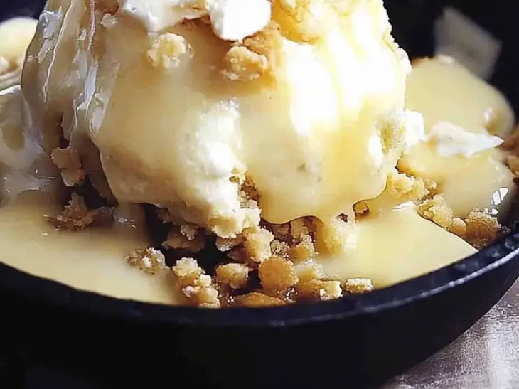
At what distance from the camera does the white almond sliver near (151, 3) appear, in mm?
around 295 mm

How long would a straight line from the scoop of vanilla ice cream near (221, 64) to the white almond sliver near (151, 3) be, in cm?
around 1.7 cm

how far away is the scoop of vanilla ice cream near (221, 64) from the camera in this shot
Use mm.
around 294 mm

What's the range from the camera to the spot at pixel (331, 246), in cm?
around 30.1 cm

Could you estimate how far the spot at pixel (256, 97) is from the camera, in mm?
around 293 mm

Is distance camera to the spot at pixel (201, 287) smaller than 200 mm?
no

